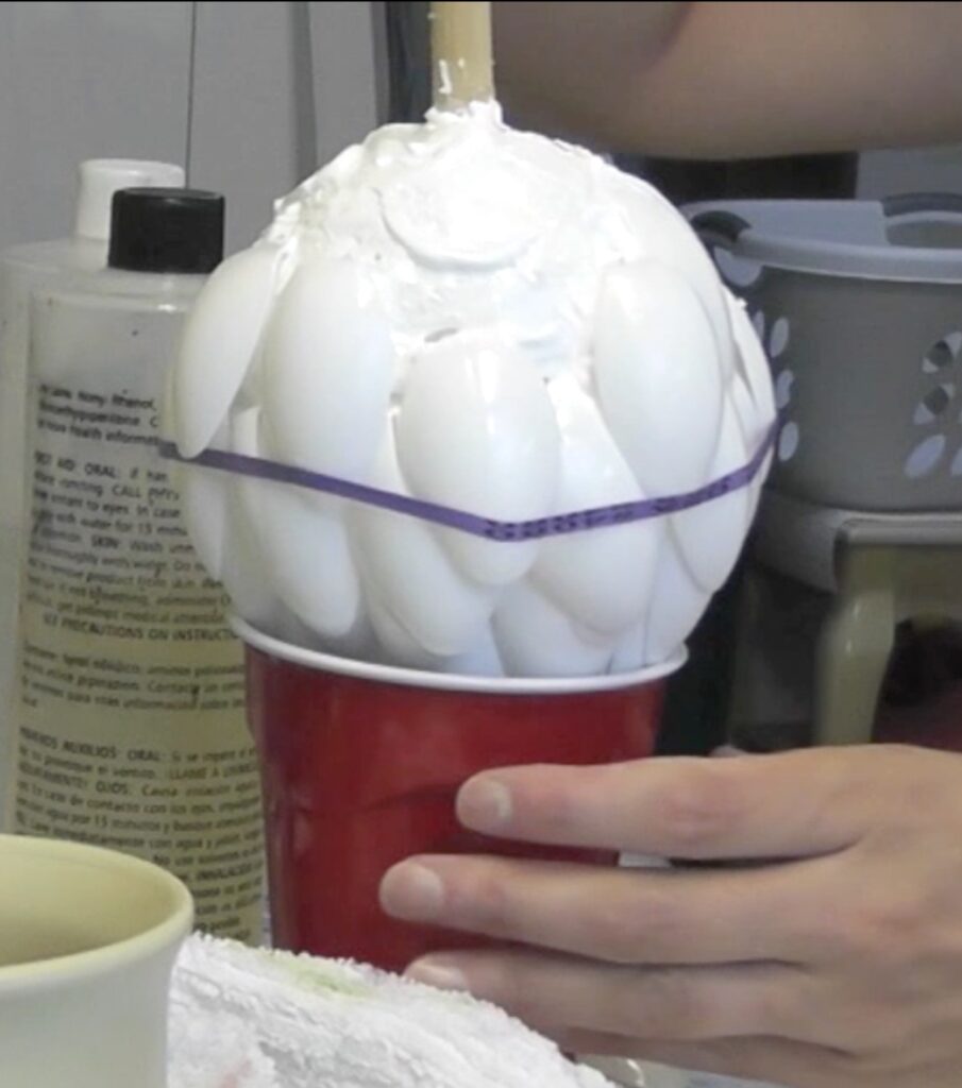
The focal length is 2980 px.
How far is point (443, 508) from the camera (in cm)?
60.8
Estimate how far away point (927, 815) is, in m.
0.678
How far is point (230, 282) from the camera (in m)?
0.629
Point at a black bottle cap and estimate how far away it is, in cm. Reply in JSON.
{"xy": [167, 231], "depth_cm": 72.9}
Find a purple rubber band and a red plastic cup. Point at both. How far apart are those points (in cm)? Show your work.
Purple rubber band: at (476, 522), depth: about 60.7 cm
Red plastic cup: at (406, 778), depth: about 63.9 cm
Gap across the image: about 5.7 cm
Depth gap = 63.9 - 60.7 = 3.2 cm
Distance = sqrt(gap across the image^2 + depth gap^2) = sqrt(5.7^2 + 3.2^2) = 6.5 cm
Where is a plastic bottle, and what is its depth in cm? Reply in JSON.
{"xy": [128, 581], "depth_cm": 73.2}
